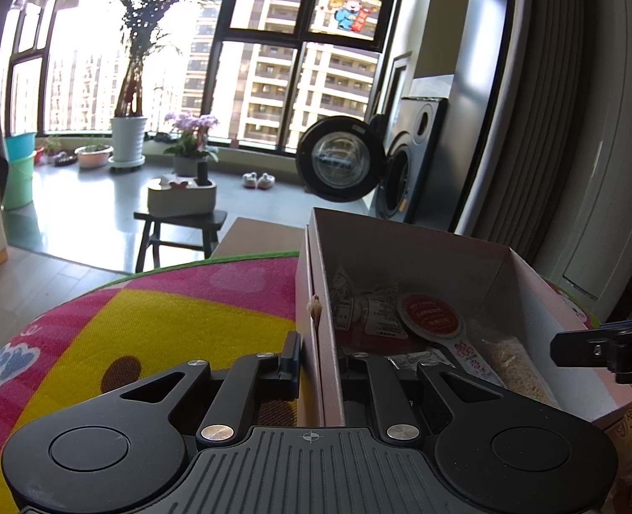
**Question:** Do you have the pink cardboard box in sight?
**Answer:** yes

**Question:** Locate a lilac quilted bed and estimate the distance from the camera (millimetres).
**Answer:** I'd need a view that shows the lilac quilted bed, and this one doesn't.

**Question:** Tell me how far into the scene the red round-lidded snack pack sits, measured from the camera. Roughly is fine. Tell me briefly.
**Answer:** 229 mm, roughly.

